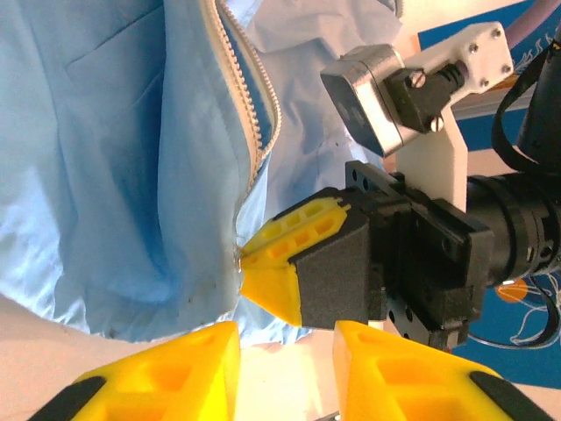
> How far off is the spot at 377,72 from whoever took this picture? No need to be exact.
Around 13 centimetres
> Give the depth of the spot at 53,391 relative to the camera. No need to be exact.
Around 17 centimetres
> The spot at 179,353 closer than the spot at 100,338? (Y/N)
Y
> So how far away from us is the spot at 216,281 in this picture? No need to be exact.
Around 17 centimetres
